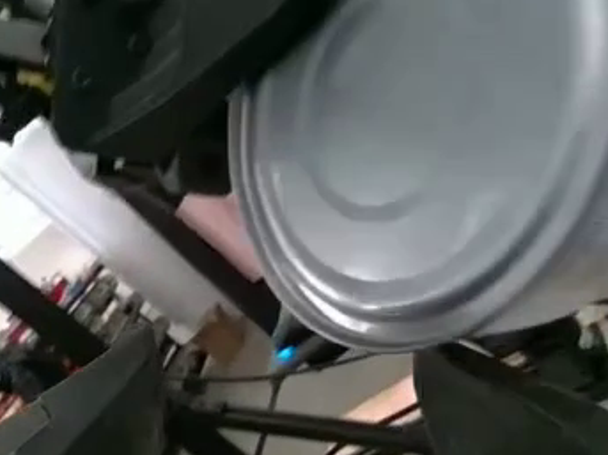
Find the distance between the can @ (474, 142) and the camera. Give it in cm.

The camera depth at the can @ (474, 142) is 8.1 cm.

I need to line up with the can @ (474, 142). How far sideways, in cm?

The lateral move that lines the hand up with the can @ (474, 142) is 2.2 cm right.

